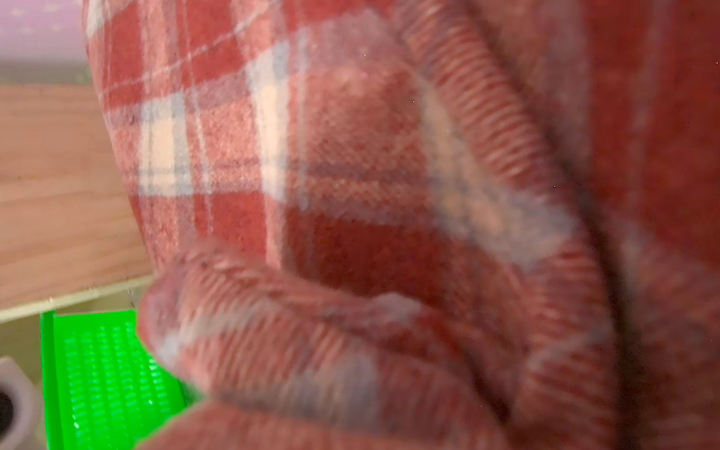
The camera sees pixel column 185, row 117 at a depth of 17.6 cm.
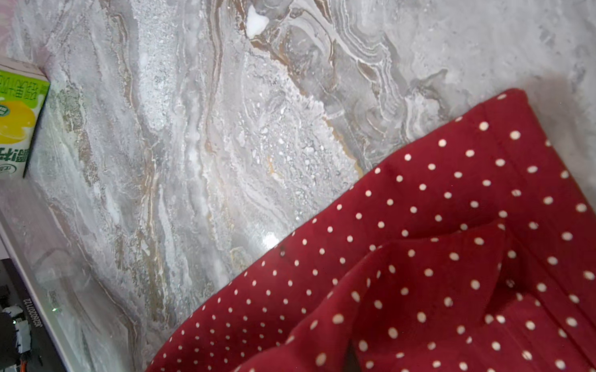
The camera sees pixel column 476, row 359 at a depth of 11.4 cm.
